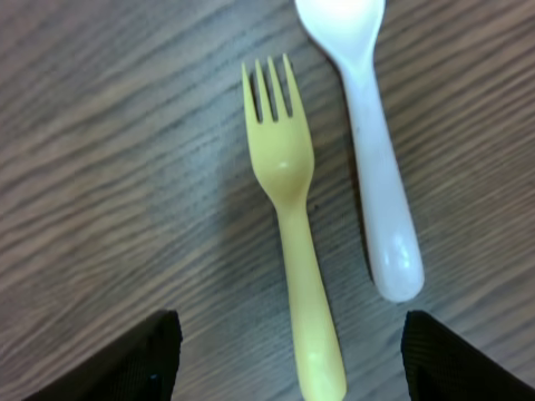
Which half of the picture would contain the white handle, left or right, after a flip that keeps the top and bottom edges where they are? -> Left
Measuring sideways from the white handle, which edge of the frame, left or right, could a ruler reach in the shortest distance? -> Right
